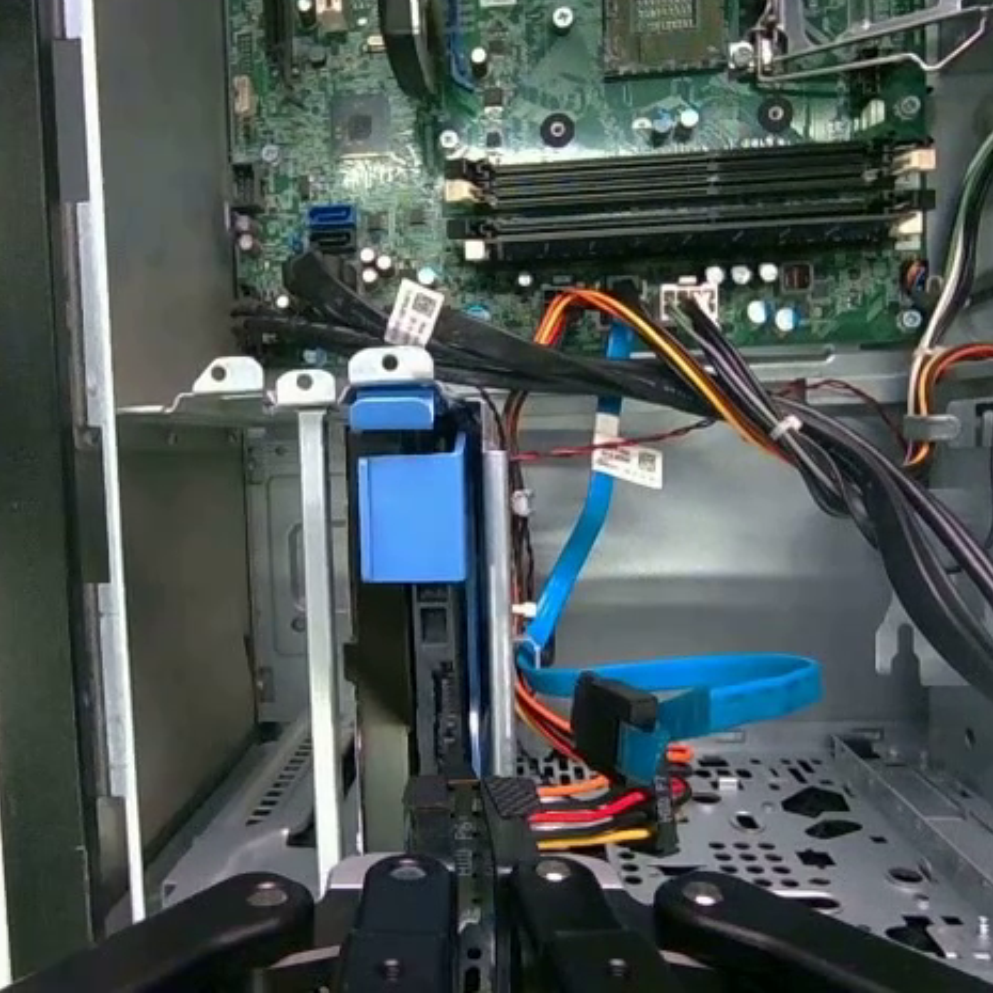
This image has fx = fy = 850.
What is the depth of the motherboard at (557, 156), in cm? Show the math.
Actual size ≈ 23.9 cm
Edges: (233, 156), (921, 156)
Apparent size = 921 − 233 = 688 px
Depth = focal length × actual size ÷ apparent size = 850 × 23.9 ÷ 688 = 29.5 cm
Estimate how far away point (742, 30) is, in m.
0.295
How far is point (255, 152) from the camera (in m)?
0.318
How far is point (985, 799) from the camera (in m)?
0.269
